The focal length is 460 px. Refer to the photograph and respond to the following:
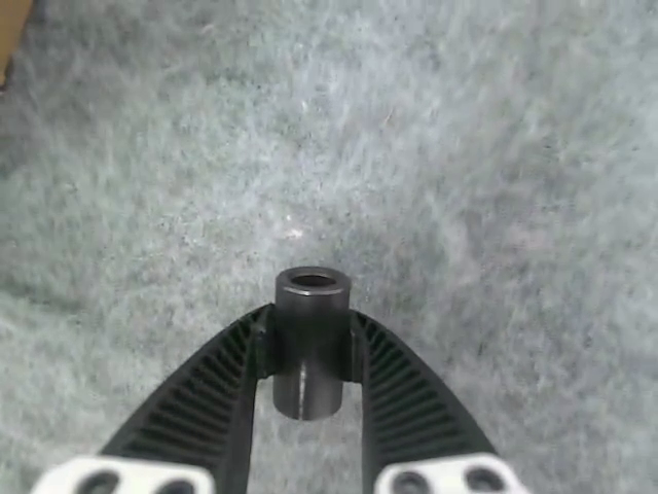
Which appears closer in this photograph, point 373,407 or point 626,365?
point 373,407

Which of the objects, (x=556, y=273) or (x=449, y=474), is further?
(x=556, y=273)

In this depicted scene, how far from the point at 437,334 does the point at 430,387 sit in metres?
0.048

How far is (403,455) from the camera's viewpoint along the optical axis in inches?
3.19

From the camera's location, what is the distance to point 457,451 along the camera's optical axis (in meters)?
0.081

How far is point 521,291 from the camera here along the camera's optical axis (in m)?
0.144

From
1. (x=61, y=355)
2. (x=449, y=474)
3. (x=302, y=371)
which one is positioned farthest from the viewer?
(x=61, y=355)

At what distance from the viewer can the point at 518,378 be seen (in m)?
0.143

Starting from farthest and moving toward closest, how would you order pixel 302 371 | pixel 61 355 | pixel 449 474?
pixel 61 355 > pixel 302 371 > pixel 449 474

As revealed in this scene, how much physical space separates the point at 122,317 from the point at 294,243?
0.056 meters

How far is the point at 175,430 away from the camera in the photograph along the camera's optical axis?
0.274 ft

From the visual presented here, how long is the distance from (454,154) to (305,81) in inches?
2.06

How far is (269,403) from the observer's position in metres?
0.141

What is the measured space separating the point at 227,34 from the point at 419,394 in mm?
122

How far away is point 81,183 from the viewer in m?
0.143

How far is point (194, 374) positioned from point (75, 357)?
6.4 centimetres

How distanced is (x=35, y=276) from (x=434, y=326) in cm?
12.3

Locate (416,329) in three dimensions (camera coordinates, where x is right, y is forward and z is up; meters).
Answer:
(0.024, 0.143, -0.025)

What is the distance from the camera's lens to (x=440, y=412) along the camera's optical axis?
0.090 m

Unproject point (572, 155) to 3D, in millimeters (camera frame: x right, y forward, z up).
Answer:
(73, 147, 29)

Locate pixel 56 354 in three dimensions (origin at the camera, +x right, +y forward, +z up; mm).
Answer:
(-85, 140, -32)

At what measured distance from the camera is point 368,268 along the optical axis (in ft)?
0.473

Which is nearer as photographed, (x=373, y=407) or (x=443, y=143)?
(x=373, y=407)
